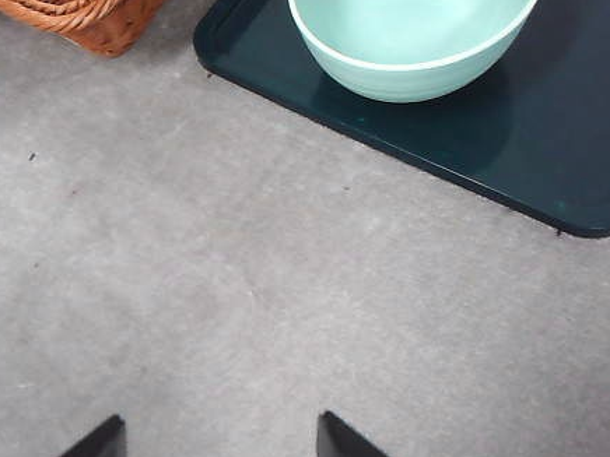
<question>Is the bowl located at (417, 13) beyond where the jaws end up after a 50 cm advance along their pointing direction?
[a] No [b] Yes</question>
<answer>a</answer>
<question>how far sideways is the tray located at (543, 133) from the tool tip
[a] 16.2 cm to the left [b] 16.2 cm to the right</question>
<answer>b</answer>
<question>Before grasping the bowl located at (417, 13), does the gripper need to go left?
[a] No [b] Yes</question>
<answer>a</answer>
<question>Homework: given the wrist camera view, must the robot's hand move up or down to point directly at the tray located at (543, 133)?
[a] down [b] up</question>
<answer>b</answer>
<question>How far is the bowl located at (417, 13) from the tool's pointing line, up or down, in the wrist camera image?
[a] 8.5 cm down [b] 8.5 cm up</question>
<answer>b</answer>
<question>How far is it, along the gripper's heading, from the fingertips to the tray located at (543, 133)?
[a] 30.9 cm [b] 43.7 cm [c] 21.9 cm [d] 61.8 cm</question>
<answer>c</answer>
